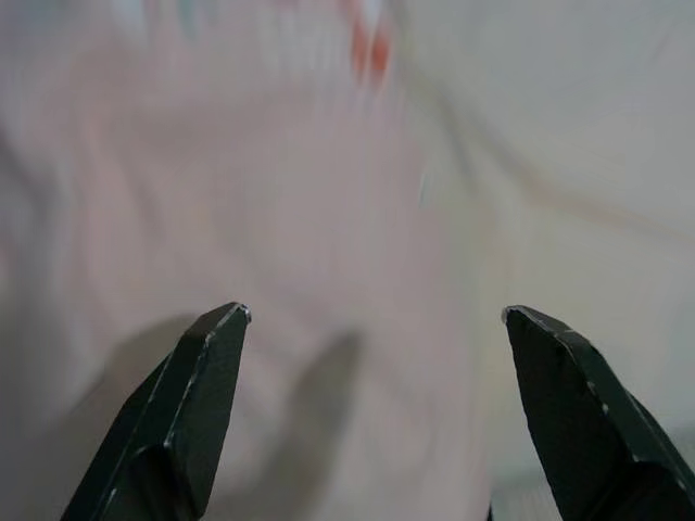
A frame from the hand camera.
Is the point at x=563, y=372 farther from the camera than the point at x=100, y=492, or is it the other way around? The point at x=563, y=372
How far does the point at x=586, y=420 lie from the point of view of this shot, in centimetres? About 7.7 cm
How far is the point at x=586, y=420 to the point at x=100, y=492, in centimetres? About 7.8 cm
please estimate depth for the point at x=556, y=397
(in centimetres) About 8.7 cm
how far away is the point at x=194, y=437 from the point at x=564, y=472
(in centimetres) About 6.7 cm
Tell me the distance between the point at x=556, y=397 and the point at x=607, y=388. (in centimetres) About 1.1 cm
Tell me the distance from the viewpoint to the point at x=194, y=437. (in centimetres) About 7.6 cm
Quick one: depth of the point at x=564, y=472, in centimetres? About 8.1 cm
